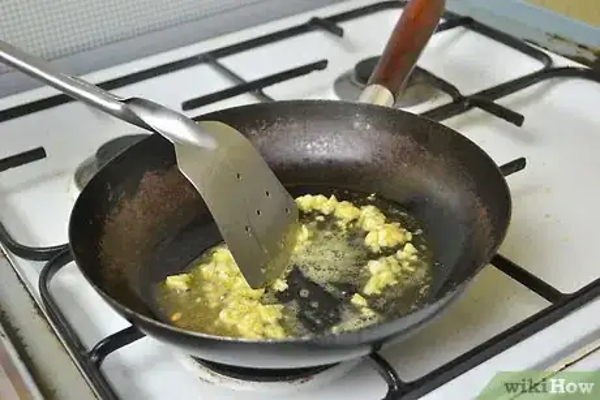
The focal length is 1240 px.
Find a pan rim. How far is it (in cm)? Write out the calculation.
Position in the image: (322, 338)
Edges: (95, 287), (510, 216)
Size in the image = √((510 − 95)² + (287 − 216)²) = 421 px
Physical size ≈ 21.5 cm
Distance from the camera = focal length × physical size / size in the image = 1240 × 21.5 / 421 = 63.3 cm
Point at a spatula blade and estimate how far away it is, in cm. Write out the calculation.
Position in the image: (243, 202)
Edges: (201, 123), (281, 274)
Size in the image = √((281 − 201)² + (274 − 123)²) = 171 px
Physical size ≈ 10.5 cm
Distance from the camera = focal length × physical size / size in the image = 1240 × 10.5 / 171 = 76.1 cm
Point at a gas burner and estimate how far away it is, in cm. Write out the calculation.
Position in the image: (266, 375)
Edges: (184, 364), (348, 371)
Size in the image = √((348 − 184)² + (371 − 364)²) = 164 px
Physical size ≈ 9.1 cm
Distance from the camera = focal length × physical size / size in the image = 1240 × 9.1 / 164 = 68.8 cm
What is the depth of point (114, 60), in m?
1.00
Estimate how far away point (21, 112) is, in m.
0.91
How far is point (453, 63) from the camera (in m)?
0.99
